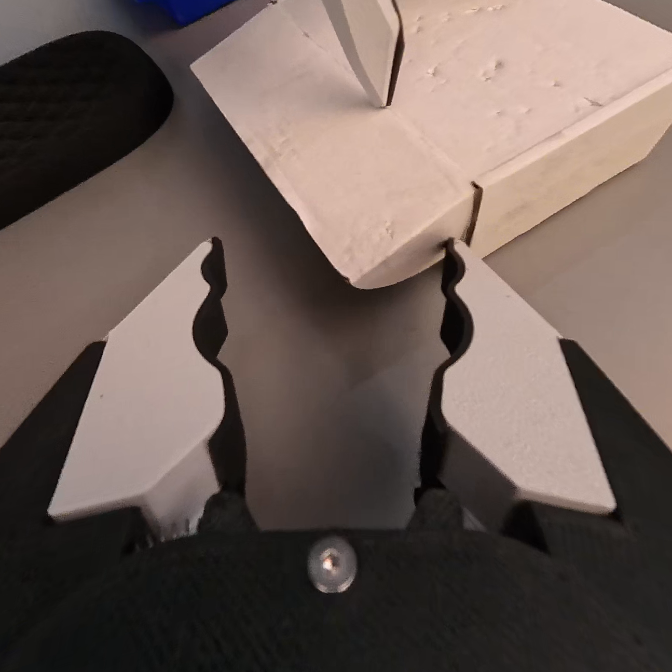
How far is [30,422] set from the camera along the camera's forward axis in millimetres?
76

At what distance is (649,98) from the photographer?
13.1 cm

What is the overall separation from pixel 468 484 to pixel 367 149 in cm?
11.5

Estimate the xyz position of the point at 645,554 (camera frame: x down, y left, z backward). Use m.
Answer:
(0.027, -0.040, -0.059)

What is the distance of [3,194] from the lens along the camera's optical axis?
8.44 inches

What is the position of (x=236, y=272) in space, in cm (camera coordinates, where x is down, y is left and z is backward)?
(-3.2, 4.6, -19.2)

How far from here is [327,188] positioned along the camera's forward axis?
0.142m

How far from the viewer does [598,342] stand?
0.158 m

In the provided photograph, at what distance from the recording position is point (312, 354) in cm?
17.3

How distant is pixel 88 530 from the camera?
0.062 metres

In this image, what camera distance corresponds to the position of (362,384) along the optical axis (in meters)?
0.166

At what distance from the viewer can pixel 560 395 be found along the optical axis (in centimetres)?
7.9

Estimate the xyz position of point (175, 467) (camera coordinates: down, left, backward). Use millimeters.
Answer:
(19, 25, -69)
